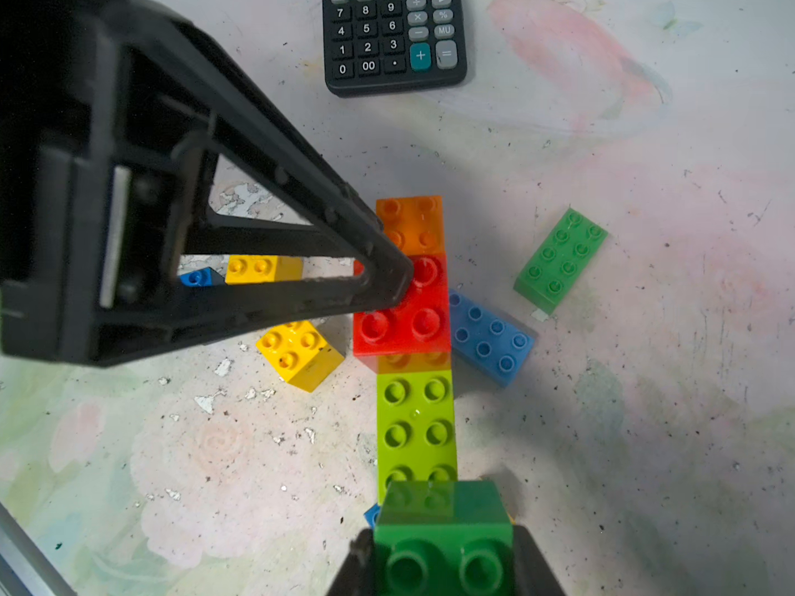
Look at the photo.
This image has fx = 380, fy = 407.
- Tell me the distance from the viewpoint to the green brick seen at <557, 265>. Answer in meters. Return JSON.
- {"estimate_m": 0.255}
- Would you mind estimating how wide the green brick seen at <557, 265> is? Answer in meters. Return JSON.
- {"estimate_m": 0.031}
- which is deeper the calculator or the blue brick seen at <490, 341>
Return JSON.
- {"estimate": "calculator"}
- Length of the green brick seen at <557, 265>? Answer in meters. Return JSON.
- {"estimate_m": 0.068}
